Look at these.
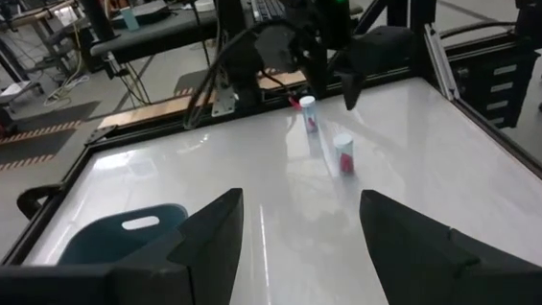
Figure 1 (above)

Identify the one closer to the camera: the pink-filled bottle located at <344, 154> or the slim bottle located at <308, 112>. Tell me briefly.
The pink-filled bottle is closer to the camera.
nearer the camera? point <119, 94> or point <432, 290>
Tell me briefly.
Point <432, 290>.
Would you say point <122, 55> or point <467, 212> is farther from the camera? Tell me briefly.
Probably point <122, 55>.
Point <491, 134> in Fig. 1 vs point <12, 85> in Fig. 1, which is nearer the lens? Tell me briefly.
I'd say point <491, 134> in Fig. 1.
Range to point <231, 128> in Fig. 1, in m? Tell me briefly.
It's about 0.631 m away.
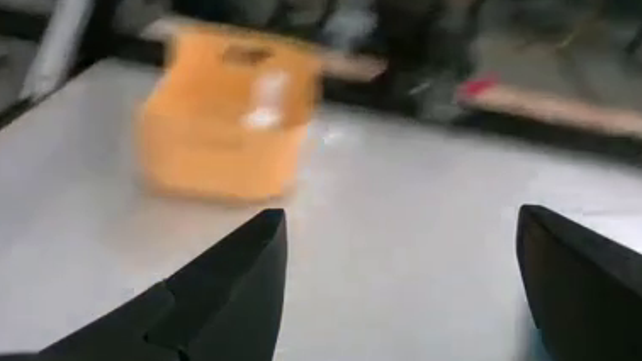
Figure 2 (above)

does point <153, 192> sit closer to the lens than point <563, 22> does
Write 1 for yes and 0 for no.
1
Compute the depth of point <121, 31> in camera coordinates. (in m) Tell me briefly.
Depth: 0.661 m.
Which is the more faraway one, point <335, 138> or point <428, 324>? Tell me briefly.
Point <335, 138> is further.
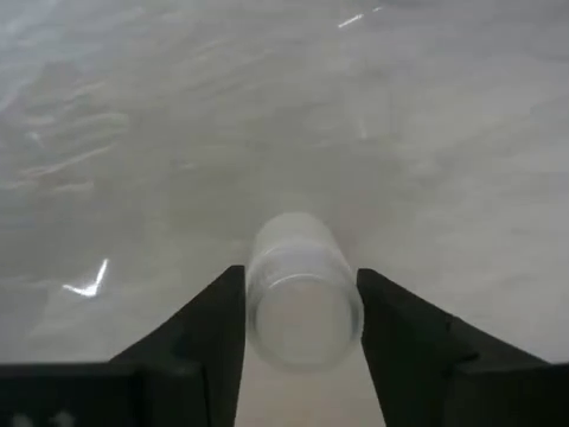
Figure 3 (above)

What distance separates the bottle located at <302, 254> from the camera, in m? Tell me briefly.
Depth: 0.105 m.
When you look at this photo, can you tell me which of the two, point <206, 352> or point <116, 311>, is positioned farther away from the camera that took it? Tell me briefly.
The farther one is point <116, 311>.
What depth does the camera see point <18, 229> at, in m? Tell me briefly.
Around 0.164 m.
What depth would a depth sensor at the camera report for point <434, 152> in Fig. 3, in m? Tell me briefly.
Looks like 0.163 m.
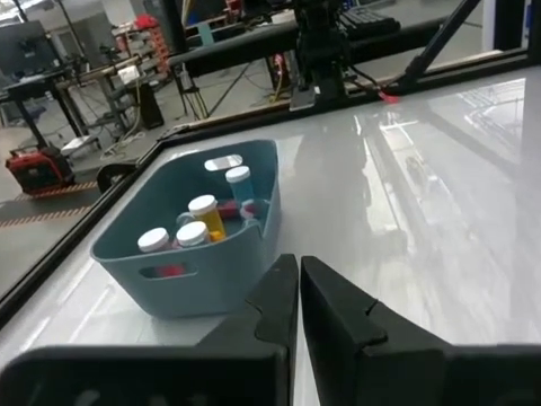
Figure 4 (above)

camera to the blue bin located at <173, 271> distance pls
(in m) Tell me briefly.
That's 0.309 m.
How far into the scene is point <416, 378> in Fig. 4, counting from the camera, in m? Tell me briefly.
That's 0.041 m.
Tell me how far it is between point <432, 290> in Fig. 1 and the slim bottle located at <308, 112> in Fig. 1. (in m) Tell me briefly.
Roughly 0.482 m.
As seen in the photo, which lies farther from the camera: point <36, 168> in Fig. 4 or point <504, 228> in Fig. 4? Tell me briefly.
It would be point <36, 168> in Fig. 4.
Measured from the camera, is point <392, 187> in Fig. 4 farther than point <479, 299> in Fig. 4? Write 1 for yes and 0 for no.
1
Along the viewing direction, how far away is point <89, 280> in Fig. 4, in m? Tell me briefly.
The depth is 0.424 m.
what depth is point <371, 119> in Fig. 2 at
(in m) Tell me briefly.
0.655 m from the camera.
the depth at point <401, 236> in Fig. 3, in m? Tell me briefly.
Depth: 0.170 m.
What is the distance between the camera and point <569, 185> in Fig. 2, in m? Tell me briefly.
About 0.589 m from the camera.
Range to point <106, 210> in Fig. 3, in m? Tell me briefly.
Estimated at 0.164 m.
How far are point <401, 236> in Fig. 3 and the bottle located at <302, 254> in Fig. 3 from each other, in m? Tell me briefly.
Roughly 0.080 m.
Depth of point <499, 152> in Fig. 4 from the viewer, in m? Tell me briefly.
Looks like 0.405 m.
